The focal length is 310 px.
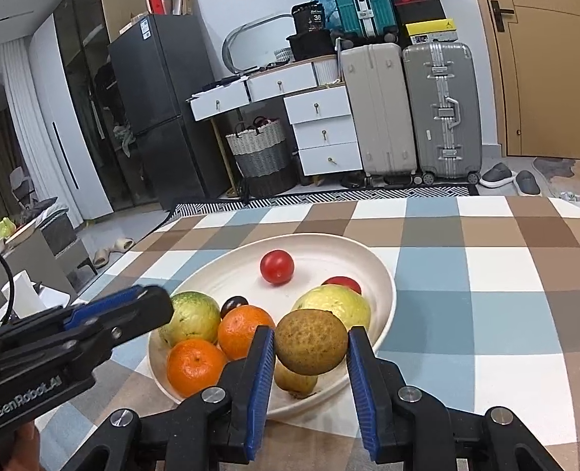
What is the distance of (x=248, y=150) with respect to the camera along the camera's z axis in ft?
5.917

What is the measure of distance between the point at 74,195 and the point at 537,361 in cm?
370.2

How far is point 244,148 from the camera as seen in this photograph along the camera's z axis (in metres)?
1.793

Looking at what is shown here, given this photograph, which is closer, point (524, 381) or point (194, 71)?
point (524, 381)

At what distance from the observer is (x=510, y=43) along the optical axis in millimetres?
1303

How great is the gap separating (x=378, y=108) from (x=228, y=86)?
84.8 centimetres

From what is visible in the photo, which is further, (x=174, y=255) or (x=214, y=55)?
(x=214, y=55)

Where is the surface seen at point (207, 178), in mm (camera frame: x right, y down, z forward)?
(-555, -387, 1999)

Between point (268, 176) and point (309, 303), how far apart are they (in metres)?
1.748

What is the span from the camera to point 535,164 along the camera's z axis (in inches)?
57.36

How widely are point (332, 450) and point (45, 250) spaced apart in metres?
1.372

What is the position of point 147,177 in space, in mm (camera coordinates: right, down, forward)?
(-1173, -490, 2331)

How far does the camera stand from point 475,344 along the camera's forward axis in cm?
16.2

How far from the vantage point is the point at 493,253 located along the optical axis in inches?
9.11

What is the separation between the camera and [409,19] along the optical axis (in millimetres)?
1423

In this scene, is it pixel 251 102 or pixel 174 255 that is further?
pixel 251 102

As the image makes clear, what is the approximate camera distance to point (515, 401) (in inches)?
4.60

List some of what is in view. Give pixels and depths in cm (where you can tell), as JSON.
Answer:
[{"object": "small dark fruit", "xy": [235, 304]}, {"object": "brown rough-skinned fruit", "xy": [311, 341], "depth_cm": 10.6}, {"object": "green fruit", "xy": [190, 316], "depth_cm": 20.3}]
